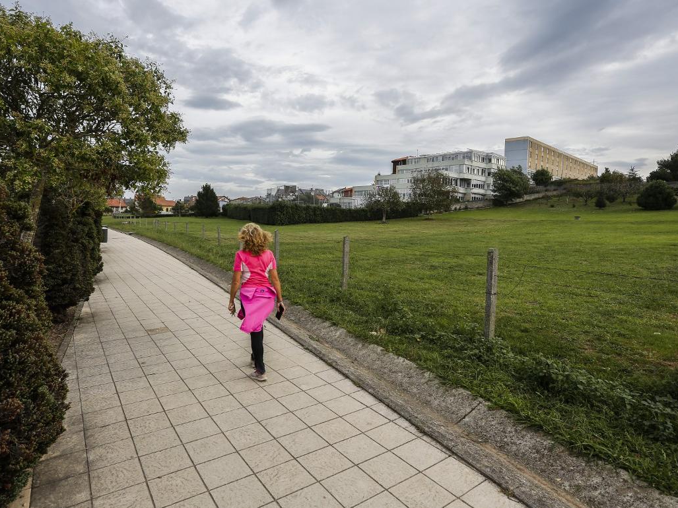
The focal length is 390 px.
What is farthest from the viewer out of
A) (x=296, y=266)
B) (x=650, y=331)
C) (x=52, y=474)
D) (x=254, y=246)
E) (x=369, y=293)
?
(x=296, y=266)

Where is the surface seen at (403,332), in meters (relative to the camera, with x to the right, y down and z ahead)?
(0.95, 1.17, 5.76)

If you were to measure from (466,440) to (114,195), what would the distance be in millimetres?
8143

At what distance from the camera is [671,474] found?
272cm

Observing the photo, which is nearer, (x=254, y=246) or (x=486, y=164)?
(x=254, y=246)

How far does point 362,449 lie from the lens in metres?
3.27

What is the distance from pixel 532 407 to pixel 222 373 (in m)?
3.39

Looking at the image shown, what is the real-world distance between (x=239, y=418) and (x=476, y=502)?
2.15 metres

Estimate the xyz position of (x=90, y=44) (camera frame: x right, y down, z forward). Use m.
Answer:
(-3.48, -2.93, 5.42)

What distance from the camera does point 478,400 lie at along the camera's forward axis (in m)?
3.88

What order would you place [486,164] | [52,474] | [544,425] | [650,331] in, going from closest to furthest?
[52,474] < [544,425] < [650,331] < [486,164]

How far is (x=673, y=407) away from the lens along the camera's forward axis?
345cm

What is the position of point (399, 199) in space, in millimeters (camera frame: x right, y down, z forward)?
(7630, -6902, 49359)

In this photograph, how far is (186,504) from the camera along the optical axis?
260 centimetres

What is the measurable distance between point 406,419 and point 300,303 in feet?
13.2

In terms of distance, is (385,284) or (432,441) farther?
(385,284)

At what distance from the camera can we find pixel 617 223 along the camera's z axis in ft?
104

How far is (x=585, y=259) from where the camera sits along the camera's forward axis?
44.2ft

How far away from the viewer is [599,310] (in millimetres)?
6855

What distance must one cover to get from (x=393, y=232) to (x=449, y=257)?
693 inches

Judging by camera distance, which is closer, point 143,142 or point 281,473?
point 281,473

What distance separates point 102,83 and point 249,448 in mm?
5386

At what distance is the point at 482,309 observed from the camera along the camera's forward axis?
22.6 ft
